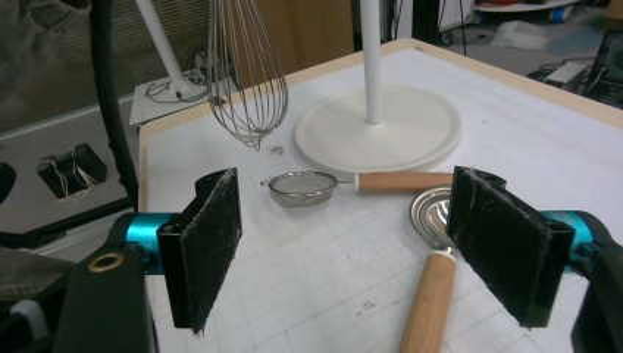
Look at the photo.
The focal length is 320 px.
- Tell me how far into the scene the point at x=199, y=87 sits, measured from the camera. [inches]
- I'd estimate 85.2 in.
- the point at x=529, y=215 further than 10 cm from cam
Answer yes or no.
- No
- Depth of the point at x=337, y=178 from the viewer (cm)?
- Maybe 35.4 cm.
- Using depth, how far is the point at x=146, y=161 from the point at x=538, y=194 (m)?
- Around 0.480 m, point to point.
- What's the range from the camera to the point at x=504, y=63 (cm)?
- Maybe 182.7 cm.
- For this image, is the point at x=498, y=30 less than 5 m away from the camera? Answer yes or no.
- Yes
